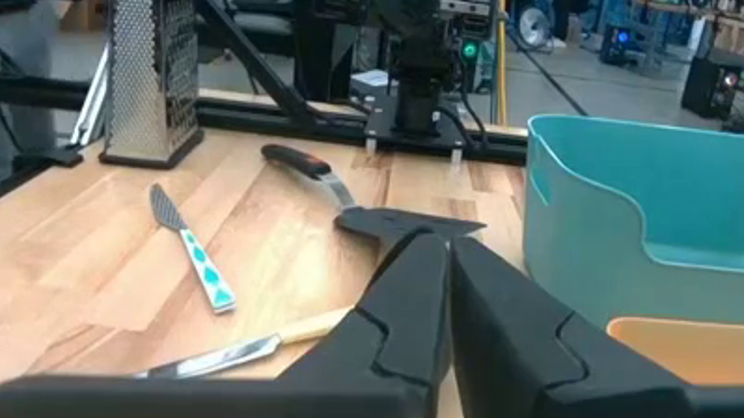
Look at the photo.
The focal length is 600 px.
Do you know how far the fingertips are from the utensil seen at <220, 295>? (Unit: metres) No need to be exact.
The utensil seen at <220, 295> sits 0.34 m from the gripper's fingertips.
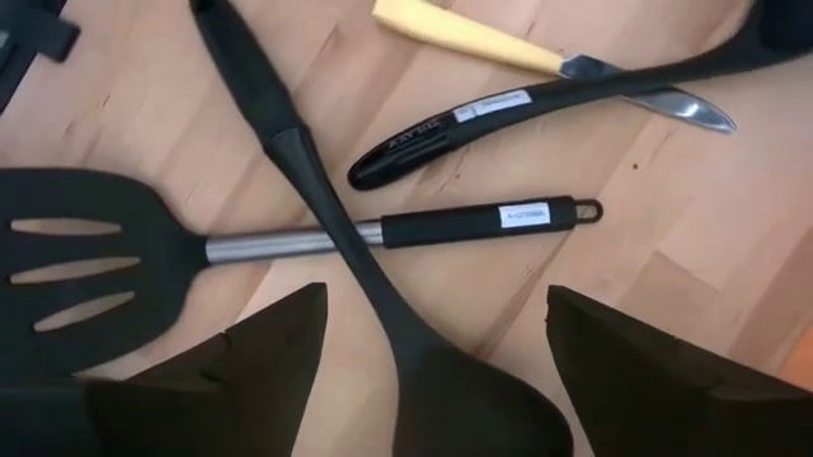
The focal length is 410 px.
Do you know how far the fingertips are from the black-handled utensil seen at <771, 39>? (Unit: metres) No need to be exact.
The black-handled utensil seen at <771, 39> sits 0.25 m from the gripper's fingertips.
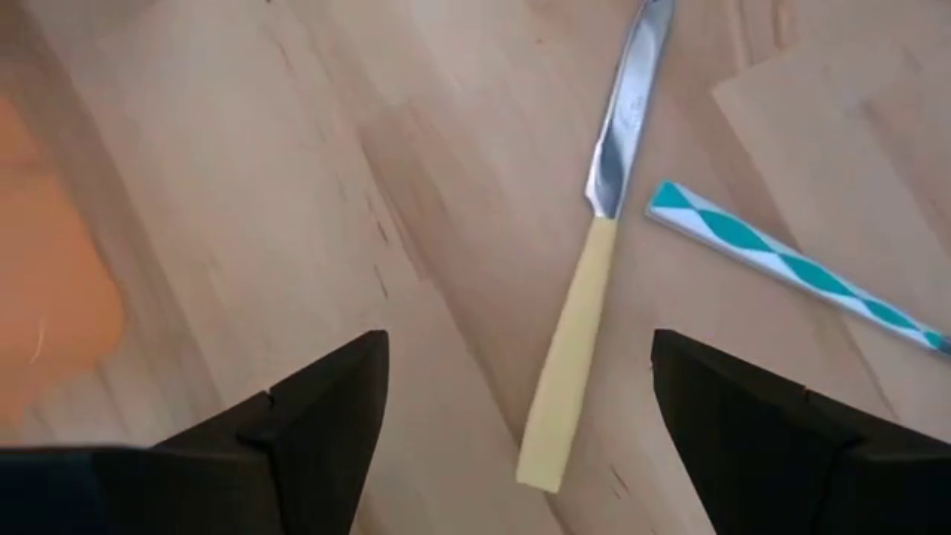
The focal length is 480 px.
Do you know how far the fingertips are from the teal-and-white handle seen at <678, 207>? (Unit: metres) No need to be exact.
The teal-and-white handle seen at <678, 207> sits 0.11 m from the gripper's fingertips.
